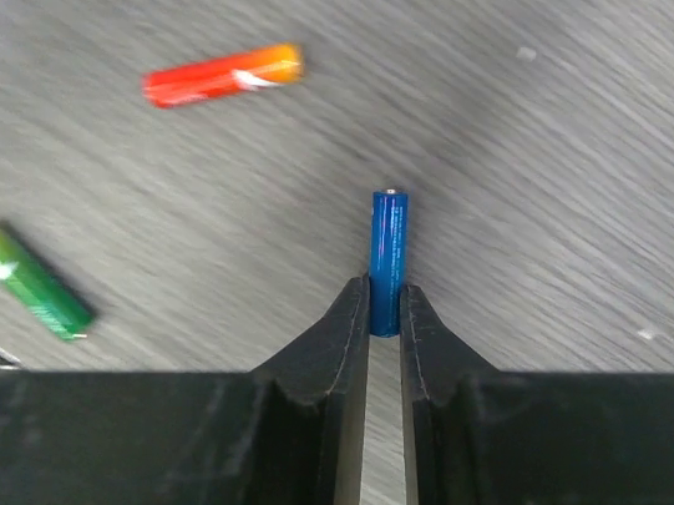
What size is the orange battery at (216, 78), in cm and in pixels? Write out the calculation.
Real size ≈ 4.4 cm
Edge pixels: (145, 94), (302, 60)
Size in pixels = √((302 − 145)² + (94 − 60)²) = 161 px
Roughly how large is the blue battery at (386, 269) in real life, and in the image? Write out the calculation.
Real size ≈ 4.2 cm
Edge pixels: (383, 336), (391, 190)
Size in pixels = √((391 − 383)² + (336 − 190)²) = 146 px
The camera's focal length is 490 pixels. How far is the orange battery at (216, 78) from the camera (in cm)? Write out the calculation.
Distance from the camera = focal length × real size ÷ size in pixels = 490 × 4.4 ÷ 161 = 13.4 cm
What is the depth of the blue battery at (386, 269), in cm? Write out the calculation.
Distance from the camera = focal length × real size ÷ size in pixels = 490 × 4.2 ÷ 146 = 14.1 cm
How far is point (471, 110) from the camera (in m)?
0.141
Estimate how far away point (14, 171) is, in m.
0.145
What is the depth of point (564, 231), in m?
0.147
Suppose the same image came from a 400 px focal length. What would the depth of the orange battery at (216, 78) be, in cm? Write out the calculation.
Distance from the camera = focal length × real size ÷ size in pixels = 400 × 4.4 ÷ 161 = 10.9 cm
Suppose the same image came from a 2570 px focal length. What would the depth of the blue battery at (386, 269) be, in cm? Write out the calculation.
Distance from the camera = focal length × real size ÷ size in pixels = 2570 × 4.2 ÷ 146 = 73.9 cm
